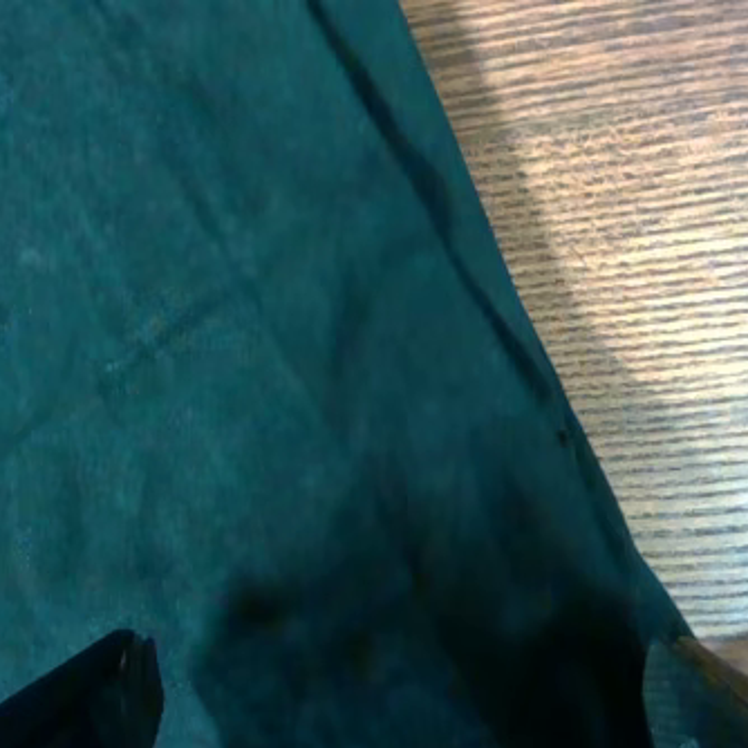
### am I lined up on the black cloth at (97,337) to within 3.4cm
no

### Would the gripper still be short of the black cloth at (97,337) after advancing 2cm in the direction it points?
yes

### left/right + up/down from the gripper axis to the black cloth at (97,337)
5.5cm to the left / 2.7cm up

